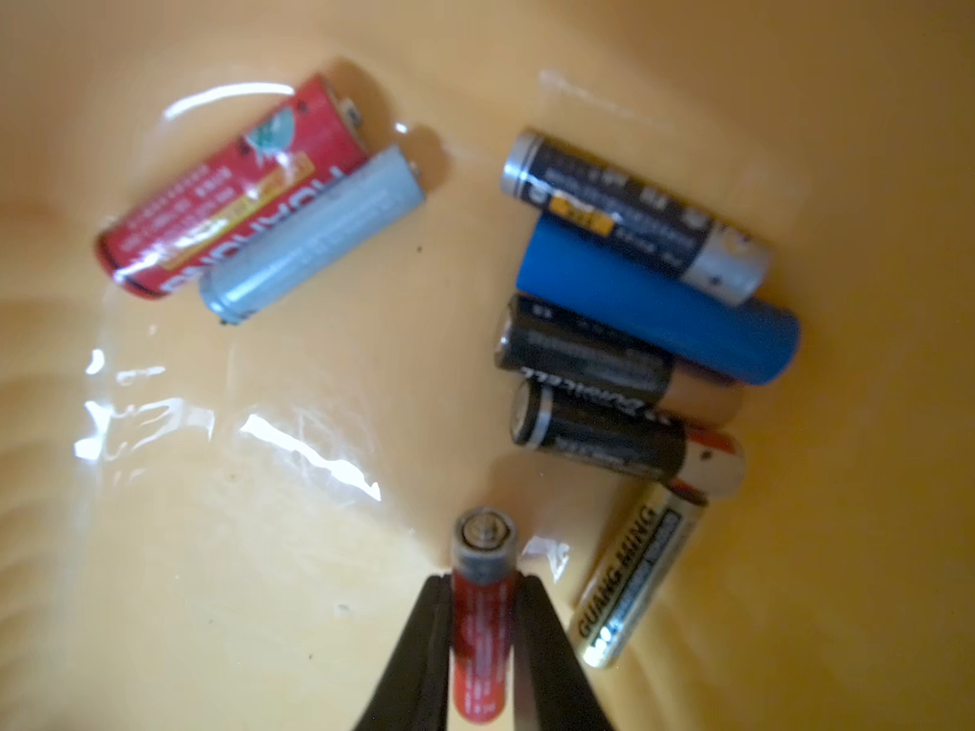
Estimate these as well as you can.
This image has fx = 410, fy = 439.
I'm teleoperating. How do I nudge the gripper in its own frame to get to the small red battery at column 481, row 638? Reply in plain English.
=> To get to the small red battery at column 481, row 638: 0.1 centimeters right, 0.1 centimeters down and 0.8 centimeters back.
